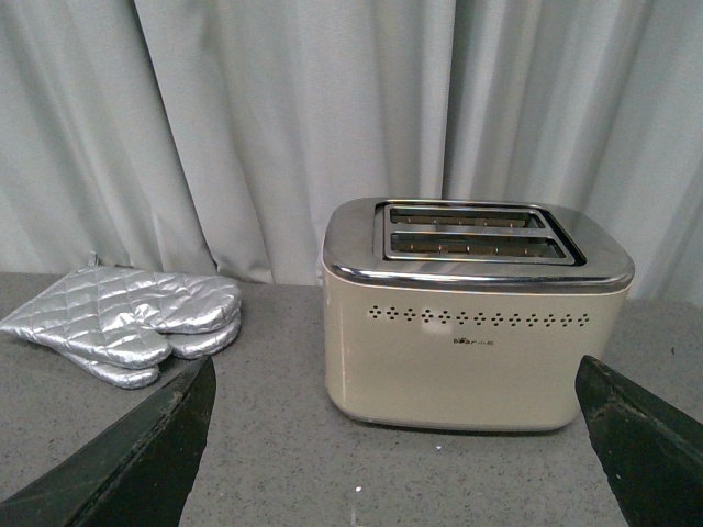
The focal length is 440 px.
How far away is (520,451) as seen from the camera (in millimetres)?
402

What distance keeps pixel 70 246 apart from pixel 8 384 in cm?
22.5

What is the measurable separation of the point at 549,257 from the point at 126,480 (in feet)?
1.166

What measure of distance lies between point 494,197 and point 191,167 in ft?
1.302

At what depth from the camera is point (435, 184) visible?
1.811 feet

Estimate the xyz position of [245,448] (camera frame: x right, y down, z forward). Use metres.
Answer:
(-0.099, 0.167, 0.404)

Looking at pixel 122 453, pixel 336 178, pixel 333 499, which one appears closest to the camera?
pixel 122 453

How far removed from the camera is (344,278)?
0.335 meters

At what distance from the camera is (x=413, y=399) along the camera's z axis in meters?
0.391

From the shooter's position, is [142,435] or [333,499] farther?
[333,499]

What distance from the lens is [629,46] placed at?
0.479 metres

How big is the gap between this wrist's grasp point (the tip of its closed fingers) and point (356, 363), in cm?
28.3

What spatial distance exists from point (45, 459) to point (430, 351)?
14.16 inches

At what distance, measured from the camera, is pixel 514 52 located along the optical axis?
498 mm

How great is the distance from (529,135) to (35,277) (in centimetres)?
73.4

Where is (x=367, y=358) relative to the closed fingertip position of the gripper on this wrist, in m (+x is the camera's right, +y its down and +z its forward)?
(0.005, 0.054, 0.271)

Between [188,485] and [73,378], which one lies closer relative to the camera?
[188,485]

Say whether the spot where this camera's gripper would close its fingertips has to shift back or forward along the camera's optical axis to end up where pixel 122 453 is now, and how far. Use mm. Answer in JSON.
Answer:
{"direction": "back", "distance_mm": 32}

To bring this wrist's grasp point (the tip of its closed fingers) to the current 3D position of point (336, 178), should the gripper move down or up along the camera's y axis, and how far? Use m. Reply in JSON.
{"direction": "up", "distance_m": 0.134}

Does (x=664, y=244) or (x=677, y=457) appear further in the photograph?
(x=664, y=244)

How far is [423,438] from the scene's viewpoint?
414 mm

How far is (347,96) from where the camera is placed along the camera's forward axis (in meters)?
0.490

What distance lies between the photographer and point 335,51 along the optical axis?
463 mm

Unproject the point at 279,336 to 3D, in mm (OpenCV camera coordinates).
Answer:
(-90, 84, 542)

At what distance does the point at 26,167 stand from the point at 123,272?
17.9 cm

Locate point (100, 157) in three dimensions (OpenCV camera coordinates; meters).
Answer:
(-0.320, -0.141, 0.552)

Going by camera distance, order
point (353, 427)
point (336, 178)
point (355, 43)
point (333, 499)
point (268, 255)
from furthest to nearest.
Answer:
point (268, 255) → point (336, 178) → point (355, 43) → point (353, 427) → point (333, 499)
